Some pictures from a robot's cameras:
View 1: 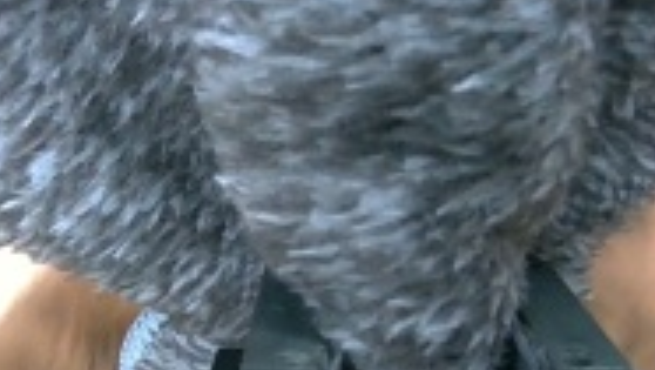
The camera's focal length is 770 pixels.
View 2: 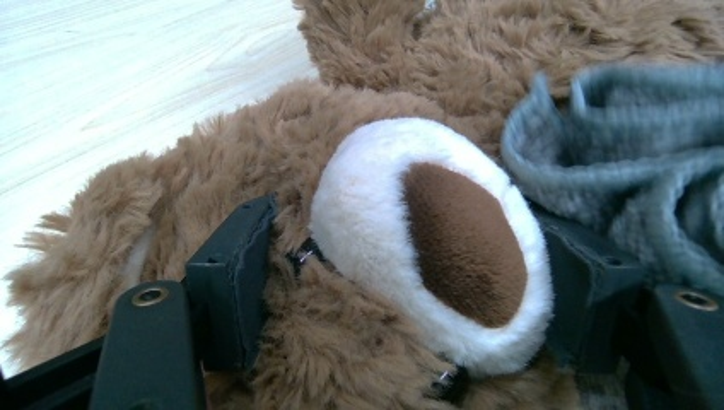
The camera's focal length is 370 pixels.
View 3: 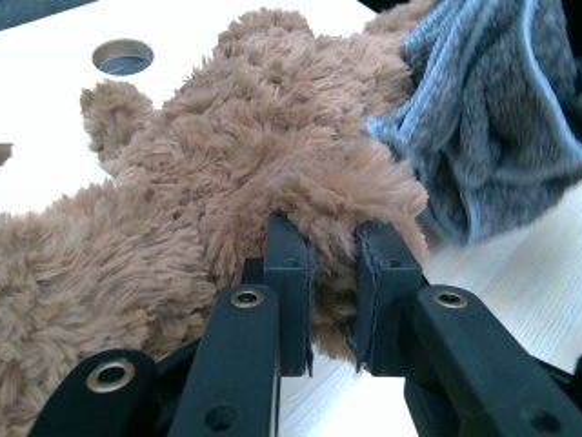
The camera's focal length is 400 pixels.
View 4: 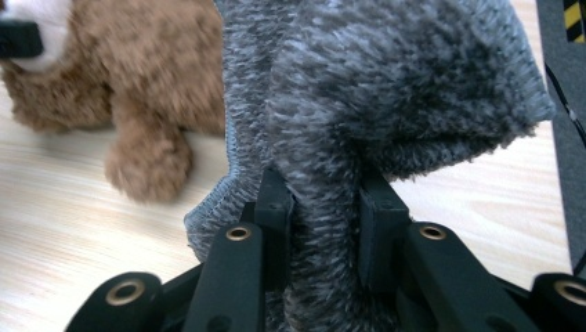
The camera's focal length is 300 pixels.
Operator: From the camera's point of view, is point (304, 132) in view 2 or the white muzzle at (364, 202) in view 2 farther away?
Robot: point (304, 132) in view 2
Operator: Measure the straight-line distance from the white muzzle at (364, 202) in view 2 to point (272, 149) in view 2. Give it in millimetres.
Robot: approximately 36 mm
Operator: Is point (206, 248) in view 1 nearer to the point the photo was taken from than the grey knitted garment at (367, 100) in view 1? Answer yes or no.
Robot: no
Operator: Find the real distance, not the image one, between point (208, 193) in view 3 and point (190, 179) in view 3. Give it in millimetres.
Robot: approximately 10 mm
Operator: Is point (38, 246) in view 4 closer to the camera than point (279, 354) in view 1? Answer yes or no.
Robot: no
